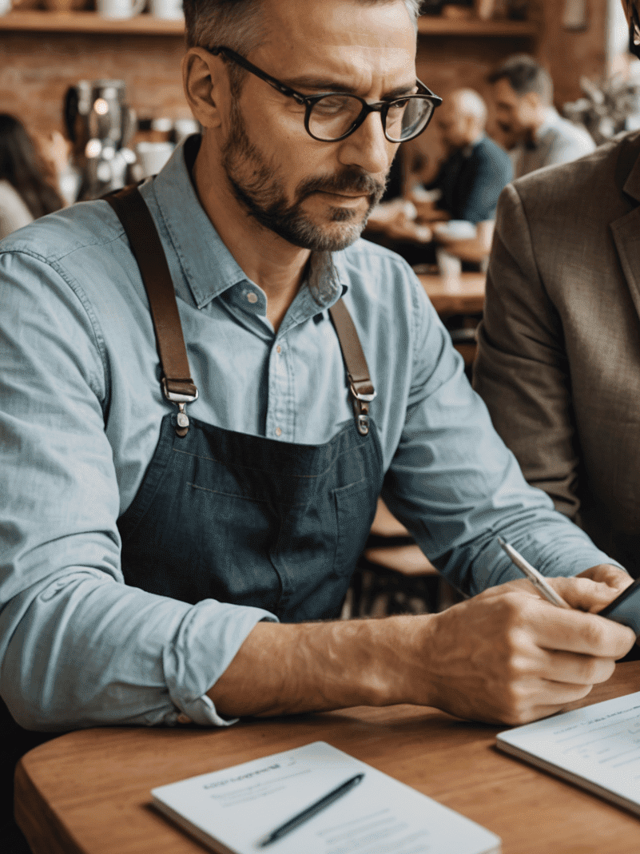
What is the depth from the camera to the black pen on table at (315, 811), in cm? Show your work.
Edges: (258, 846), (364, 775)
Actual size across the line of sight ≈ 9.5 cm
Apparent size = sqrt((364 - 258)^2 + (846 - 775)^2) = 128 px
Focal length ≈ 1250 px
Depth = focal length * actual size / apparent size = 1250 * 9.5 / 128 = 92.8 cm
